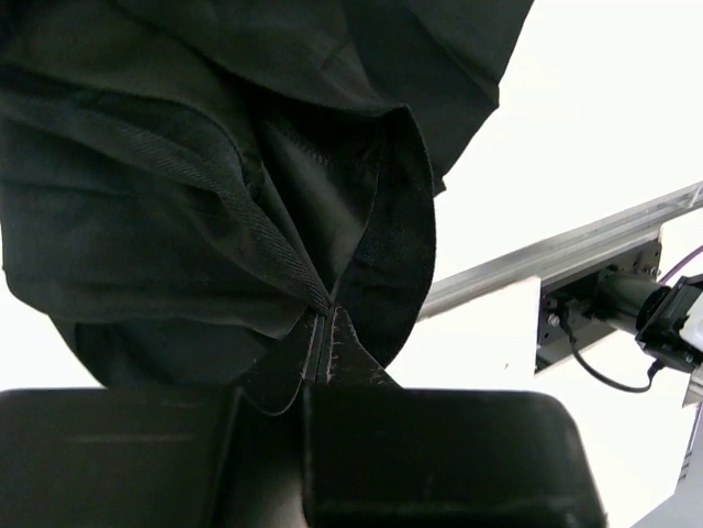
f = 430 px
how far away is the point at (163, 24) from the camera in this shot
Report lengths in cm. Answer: roughly 20.4 centimeters
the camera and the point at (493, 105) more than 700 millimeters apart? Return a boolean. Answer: false
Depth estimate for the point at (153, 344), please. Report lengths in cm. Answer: roughly 28.6 centimeters
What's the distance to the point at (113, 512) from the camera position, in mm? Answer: roughly 29 millimeters
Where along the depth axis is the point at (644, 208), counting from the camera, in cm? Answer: roughly 49.0 centimeters
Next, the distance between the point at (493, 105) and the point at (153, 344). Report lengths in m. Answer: roughly 0.311 meters
